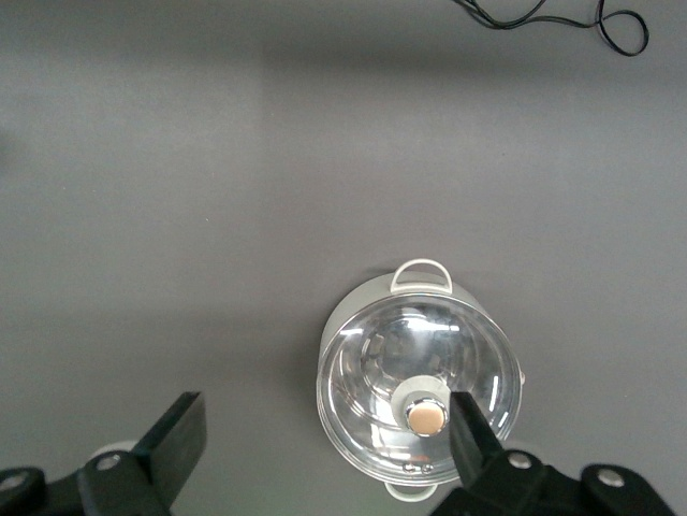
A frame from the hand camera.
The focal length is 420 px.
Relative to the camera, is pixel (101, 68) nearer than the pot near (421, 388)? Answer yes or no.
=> No.
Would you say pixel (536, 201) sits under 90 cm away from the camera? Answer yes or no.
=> Yes.
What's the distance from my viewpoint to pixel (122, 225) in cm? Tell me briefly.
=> It's roughly 59.0 cm from the lens.
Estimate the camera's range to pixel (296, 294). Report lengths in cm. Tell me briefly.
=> About 60.4 cm from the camera.
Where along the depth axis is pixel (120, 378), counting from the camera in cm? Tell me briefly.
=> Maybe 62.4 cm.
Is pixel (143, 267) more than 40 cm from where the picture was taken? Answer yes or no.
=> Yes.
